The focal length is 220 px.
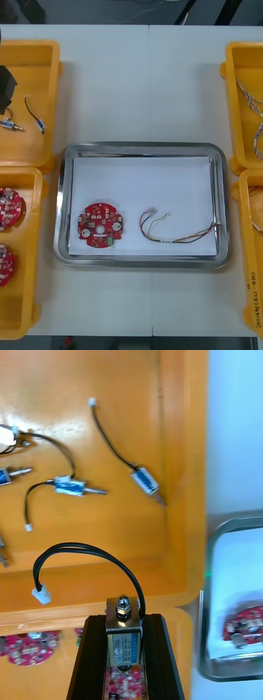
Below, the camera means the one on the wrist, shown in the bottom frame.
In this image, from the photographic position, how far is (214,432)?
0.22 metres

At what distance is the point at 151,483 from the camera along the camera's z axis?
0.22 m

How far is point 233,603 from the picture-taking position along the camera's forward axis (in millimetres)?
294

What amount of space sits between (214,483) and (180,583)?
11.5 centimetres

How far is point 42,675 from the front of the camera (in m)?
0.33

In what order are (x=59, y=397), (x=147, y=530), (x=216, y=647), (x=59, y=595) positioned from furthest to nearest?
(x=216, y=647) > (x=147, y=530) > (x=59, y=595) > (x=59, y=397)

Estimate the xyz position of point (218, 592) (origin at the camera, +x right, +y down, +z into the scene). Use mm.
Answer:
(123, 98, 286)

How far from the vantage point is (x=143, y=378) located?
0.20 m

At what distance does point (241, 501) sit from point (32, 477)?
0.764 ft

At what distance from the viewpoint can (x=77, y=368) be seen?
0.19 metres

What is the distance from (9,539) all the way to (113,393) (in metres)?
0.20

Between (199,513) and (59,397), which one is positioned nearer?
(199,513)

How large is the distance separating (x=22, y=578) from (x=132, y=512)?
15.2 centimetres

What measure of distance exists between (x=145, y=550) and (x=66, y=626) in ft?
0.39

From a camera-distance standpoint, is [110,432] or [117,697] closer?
[110,432]

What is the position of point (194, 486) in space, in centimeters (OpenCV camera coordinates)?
(5.3, -2.6, 16.9)

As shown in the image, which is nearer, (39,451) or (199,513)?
(199,513)

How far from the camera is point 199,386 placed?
0.14 m

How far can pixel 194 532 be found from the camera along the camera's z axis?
0.18 m

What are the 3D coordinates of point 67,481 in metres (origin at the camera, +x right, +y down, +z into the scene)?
(-0.059, -0.038, 0.213)

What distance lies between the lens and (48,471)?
0.22 m

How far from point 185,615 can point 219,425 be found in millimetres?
195

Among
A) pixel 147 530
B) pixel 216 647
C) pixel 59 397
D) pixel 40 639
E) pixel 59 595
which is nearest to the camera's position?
pixel 59 397
